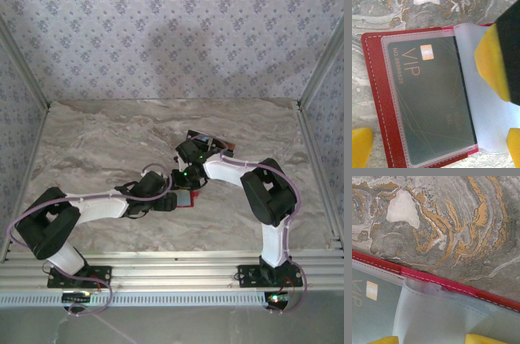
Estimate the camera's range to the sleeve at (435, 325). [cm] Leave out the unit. 9.4
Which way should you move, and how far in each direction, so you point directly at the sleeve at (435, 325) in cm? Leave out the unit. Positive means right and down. +0.1, -0.8
